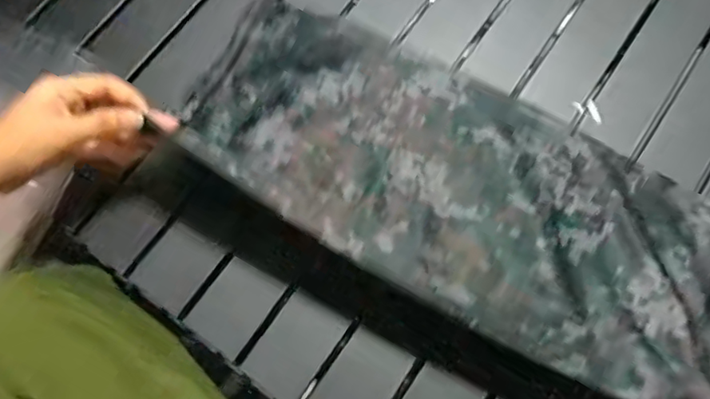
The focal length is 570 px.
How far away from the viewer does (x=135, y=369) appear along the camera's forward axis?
1.334 feet

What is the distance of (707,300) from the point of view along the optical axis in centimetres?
46.1

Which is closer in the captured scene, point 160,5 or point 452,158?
point 452,158

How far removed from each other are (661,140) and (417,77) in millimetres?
230

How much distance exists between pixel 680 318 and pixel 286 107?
33.5 centimetres

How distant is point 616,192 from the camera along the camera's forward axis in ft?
1.58

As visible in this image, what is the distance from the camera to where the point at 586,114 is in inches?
20.71

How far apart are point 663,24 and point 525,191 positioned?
0.25 metres

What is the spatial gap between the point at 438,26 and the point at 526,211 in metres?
0.20

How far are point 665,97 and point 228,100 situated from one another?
1.298 ft

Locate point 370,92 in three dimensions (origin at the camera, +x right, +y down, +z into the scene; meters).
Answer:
(0.012, -0.090, 0.470)

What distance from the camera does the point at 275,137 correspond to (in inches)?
17.75

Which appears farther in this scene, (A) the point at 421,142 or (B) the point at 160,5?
(B) the point at 160,5

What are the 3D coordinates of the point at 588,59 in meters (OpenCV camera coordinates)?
(0.217, -0.133, 0.541)

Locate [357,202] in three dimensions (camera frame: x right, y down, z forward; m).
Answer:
(0.001, 0.001, 0.439)

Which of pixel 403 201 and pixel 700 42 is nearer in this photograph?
pixel 403 201

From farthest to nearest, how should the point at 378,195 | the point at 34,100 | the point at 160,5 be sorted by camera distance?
the point at 160,5 > the point at 378,195 > the point at 34,100

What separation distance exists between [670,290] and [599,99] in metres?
0.18

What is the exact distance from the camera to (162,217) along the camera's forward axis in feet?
1.56

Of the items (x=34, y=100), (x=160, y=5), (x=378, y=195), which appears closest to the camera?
(x=34, y=100)

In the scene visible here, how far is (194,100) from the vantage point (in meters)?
0.46

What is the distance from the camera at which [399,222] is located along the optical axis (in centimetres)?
44.0

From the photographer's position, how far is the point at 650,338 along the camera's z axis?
42.7 centimetres
